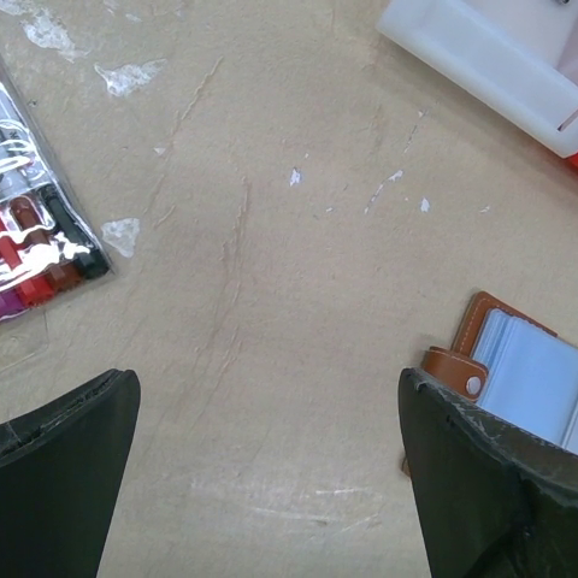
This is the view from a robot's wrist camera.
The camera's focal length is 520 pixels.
Query: does the gripper need to shift left to line up with the card holder at [531, 378]
Result: No
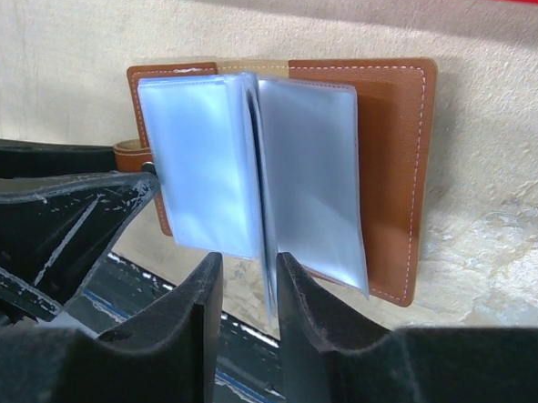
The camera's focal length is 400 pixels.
Query: does the gripper need to shift left to line up with the brown leather bifold card holder at [394, 81]
Result: No
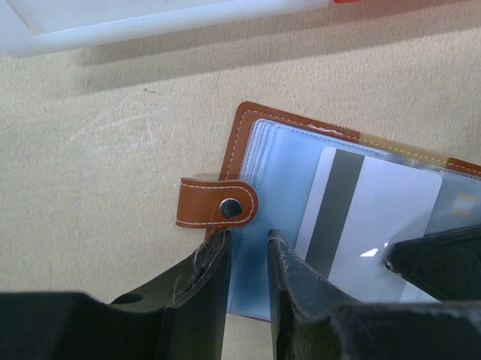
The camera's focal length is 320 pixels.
Query: does the gripper need to shift left to line up with the card holder at [279, 140]
Result: No
